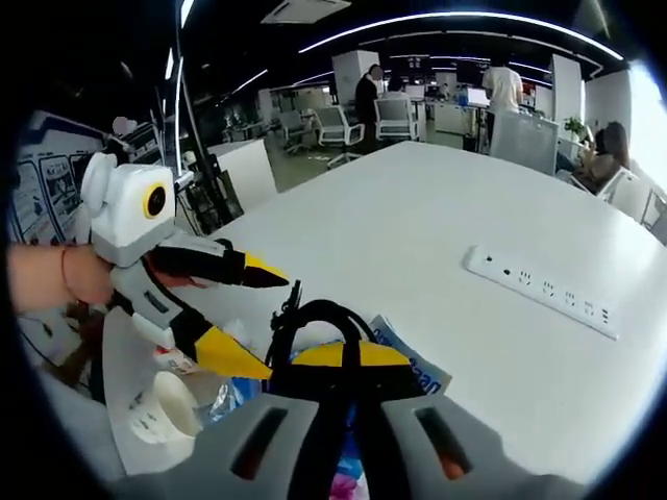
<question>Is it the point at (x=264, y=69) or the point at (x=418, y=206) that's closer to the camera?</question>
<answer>From the camera's viewpoint, the closer of the point at (x=264, y=69) and the point at (x=418, y=206) is the point at (x=418, y=206).</answer>
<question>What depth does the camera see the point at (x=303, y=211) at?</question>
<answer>The point at (x=303, y=211) sits 43.5 cm from the camera.</answer>
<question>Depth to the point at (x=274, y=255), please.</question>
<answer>From the lens, the point at (x=274, y=255) is about 33.4 cm away.</answer>
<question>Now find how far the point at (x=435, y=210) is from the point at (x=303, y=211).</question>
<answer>Measured point to point, the point at (x=303, y=211) and the point at (x=435, y=210) are 25.4 cm apart.</answer>
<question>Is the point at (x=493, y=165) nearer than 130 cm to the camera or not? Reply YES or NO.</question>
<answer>YES</answer>
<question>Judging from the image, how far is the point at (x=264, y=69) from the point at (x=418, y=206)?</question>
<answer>Measured in 3D, the distance from the point at (x=264, y=69) to the point at (x=418, y=206) is 605.1 cm.</answer>
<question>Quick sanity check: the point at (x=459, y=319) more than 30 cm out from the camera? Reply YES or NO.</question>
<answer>NO</answer>
